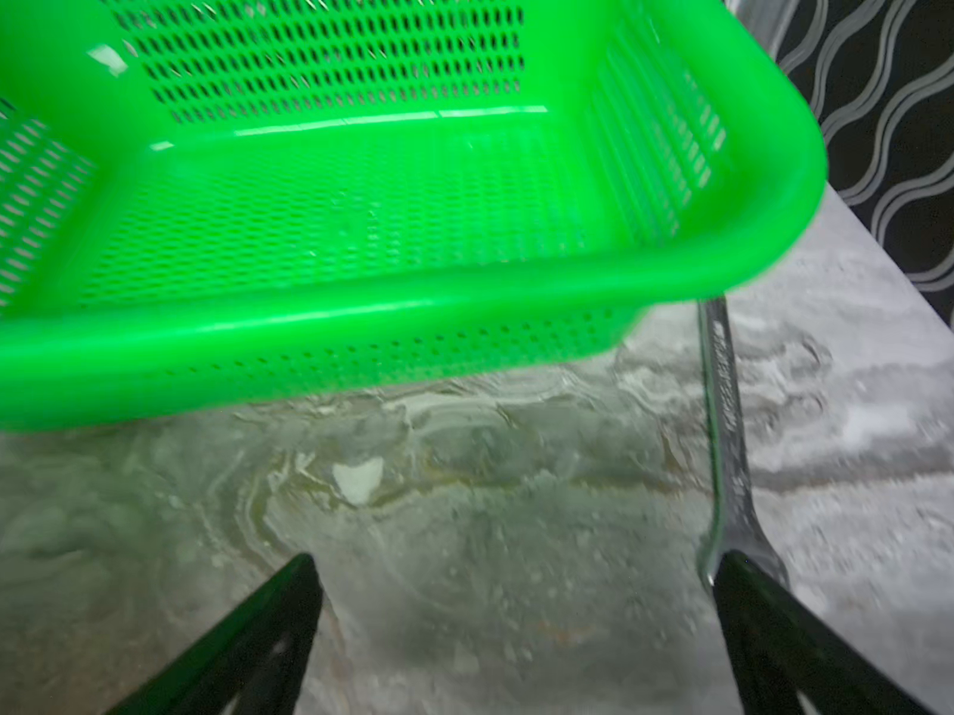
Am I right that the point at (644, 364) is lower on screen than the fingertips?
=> No.
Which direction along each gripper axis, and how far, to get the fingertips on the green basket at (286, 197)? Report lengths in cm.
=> It's 15.4 cm to the left, 5.5 cm up and 20.7 cm forward in the gripper's frame.
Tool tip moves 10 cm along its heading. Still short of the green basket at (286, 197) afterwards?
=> yes
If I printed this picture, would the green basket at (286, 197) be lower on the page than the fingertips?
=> No.
